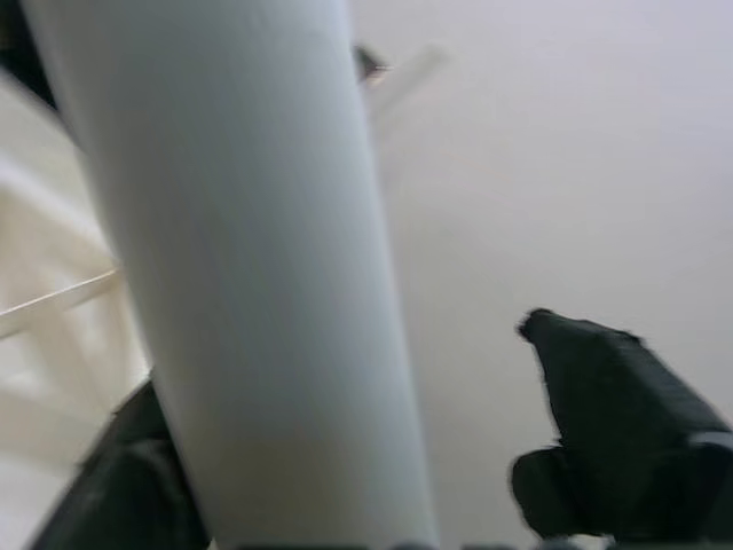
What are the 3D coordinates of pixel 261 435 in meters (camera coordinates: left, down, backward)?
(0.014, 0.021, -0.059)

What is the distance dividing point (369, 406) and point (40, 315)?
245 mm

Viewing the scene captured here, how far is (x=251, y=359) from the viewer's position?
0.057 metres

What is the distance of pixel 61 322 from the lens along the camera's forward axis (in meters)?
0.246

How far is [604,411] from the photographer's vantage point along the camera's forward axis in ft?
0.243

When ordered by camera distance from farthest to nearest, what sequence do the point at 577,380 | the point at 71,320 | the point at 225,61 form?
the point at 71,320 → the point at 577,380 → the point at 225,61

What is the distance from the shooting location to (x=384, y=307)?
6.2 cm

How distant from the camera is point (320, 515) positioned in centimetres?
6.3

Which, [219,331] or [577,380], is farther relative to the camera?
[577,380]

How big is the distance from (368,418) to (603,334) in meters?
0.043

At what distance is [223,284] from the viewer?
0.186 feet

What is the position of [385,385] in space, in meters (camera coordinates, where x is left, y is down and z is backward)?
(-0.002, 0.015, -0.062)

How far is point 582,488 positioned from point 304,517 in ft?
0.160

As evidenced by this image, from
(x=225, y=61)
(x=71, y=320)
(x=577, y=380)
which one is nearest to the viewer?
(x=225, y=61)

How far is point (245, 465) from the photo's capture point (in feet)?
0.200

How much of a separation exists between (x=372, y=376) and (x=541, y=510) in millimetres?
47

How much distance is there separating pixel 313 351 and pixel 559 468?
0.056 meters

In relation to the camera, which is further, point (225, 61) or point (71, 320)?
point (71, 320)

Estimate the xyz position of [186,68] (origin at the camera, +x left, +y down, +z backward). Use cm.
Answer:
(2.1, -2.4, -5.4)

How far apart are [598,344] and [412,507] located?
4.0cm

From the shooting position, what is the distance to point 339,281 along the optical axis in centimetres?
5.8

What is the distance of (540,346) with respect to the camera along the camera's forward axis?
0.320 feet
